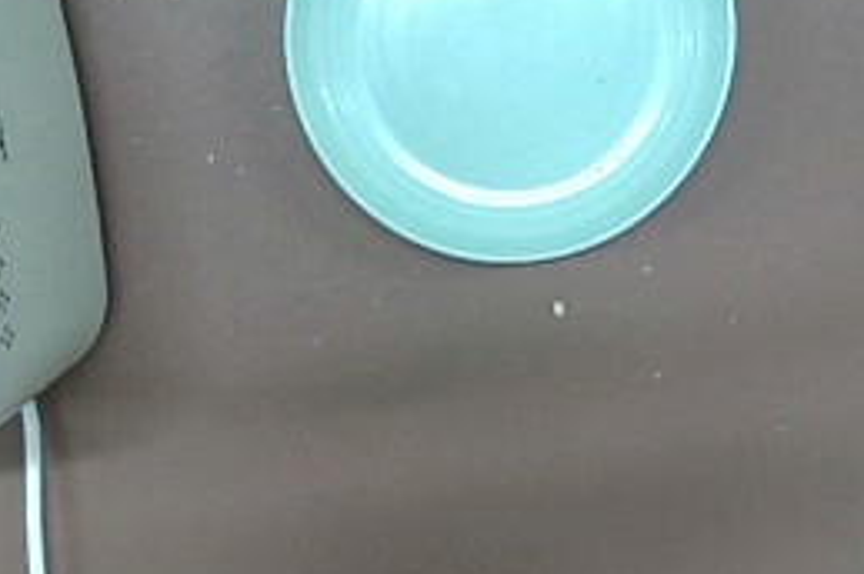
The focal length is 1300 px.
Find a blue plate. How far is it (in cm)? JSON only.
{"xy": [508, 28], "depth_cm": 58.8}
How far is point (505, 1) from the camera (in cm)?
58.5
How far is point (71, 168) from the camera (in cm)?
56.4
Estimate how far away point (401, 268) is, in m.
0.616
